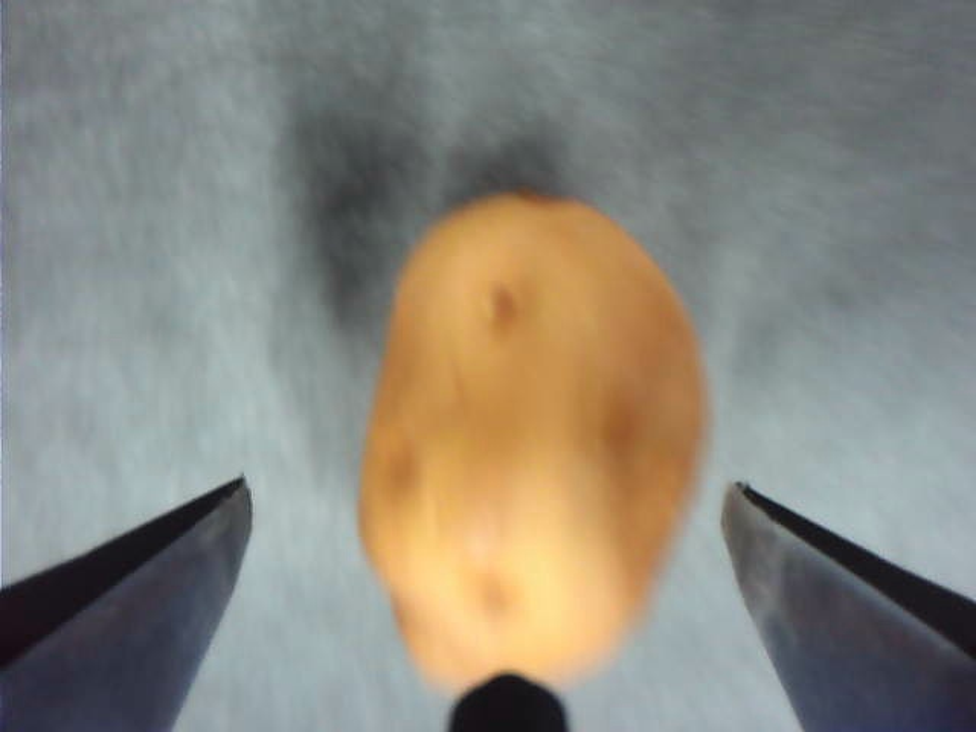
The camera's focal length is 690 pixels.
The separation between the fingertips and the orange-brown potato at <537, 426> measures 1 inch.
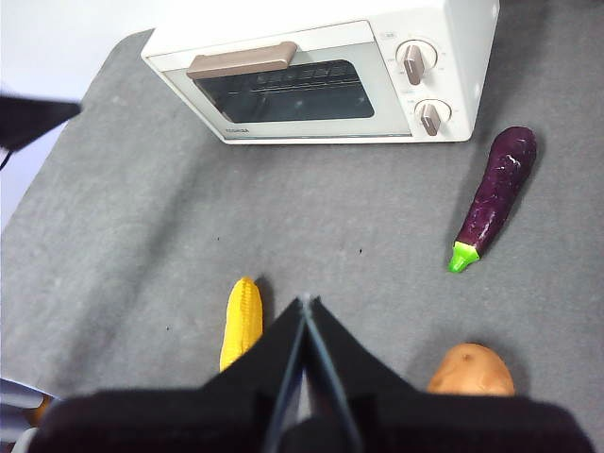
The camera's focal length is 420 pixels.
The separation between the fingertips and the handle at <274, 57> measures 13 inches.
